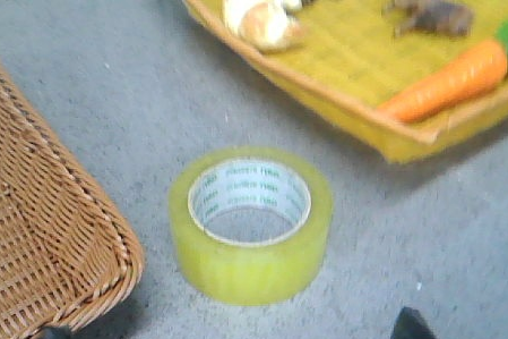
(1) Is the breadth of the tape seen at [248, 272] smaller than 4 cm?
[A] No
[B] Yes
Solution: [A] No
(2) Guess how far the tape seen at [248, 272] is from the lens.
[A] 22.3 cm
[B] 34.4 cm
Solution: [B] 34.4 cm
